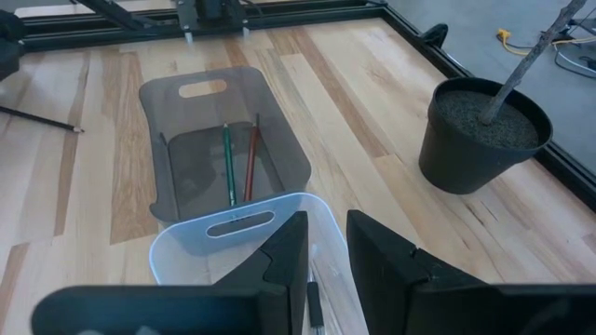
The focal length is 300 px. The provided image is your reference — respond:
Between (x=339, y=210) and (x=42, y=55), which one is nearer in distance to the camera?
(x=339, y=210)

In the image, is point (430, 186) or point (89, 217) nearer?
point (89, 217)

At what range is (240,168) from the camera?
37.1cm

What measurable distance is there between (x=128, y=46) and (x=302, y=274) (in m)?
0.596

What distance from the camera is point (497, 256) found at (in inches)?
12.59

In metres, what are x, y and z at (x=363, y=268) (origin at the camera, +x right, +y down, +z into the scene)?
(0.019, 0.030, 0.091)

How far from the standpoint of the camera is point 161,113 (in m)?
0.364

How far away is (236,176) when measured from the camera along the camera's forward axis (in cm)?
36.3

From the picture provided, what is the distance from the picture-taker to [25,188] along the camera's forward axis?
1.098 feet

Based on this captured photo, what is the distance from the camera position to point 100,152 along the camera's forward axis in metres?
0.376

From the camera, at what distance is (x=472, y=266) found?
0.310 m

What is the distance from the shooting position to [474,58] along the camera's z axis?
2.331 meters

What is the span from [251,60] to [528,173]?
454 mm

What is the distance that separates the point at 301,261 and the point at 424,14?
3.353m

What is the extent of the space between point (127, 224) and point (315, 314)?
0.698 feet

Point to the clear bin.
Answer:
[186, 244]

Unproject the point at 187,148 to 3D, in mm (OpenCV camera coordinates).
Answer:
(-142, -26, 387)

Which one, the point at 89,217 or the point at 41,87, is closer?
the point at 89,217
